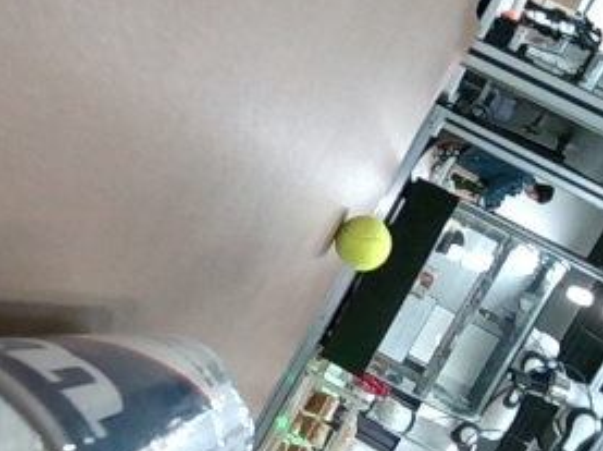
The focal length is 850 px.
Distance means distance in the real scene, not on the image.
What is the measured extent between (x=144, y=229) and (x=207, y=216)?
0.273 ft

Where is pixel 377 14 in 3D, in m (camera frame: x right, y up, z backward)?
(0.046, 0.131, -0.540)

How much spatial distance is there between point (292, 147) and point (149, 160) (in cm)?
22.6

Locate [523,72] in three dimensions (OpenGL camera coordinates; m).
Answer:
(0.364, 0.252, -1.461)

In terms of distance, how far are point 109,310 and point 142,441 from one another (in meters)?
0.145

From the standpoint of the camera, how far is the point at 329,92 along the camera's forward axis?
520 millimetres

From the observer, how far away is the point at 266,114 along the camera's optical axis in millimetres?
391

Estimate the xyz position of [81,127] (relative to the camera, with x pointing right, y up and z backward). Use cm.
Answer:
(-5.5, 2.5, -20.9)

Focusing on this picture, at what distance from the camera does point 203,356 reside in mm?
261

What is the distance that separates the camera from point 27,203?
0.202 m

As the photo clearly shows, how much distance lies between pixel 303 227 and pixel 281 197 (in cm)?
18.9

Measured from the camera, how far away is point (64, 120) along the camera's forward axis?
198 mm

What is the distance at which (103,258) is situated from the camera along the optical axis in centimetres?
27.5

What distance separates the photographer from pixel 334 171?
0.738m

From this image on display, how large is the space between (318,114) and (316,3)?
150 mm

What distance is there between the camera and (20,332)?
0.777 ft

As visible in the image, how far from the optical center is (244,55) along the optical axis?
0.314 meters
